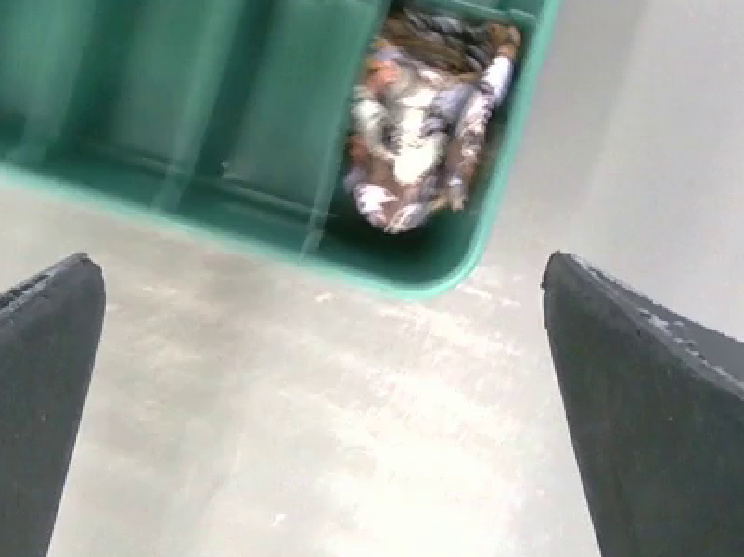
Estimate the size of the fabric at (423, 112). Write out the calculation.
Actual size ~ 8.8 cm
Opposite edges: (381, 229), (458, 16)
Apparent size = sqrt((458 - 381)**2 + (229 - 16)**2) = 226 px
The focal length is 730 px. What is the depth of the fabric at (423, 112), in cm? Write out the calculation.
Depth = focal length * actual size / apparent size = 730 * 8.8 / 226 = 28.4 cm
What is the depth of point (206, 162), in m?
0.347
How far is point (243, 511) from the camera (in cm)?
36.7
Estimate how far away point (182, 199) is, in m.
0.303
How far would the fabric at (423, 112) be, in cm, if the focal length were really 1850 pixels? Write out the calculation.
Depth = focal length * actual size / apparent size = 1850 * 8.8 / 226 = 72.0 cm
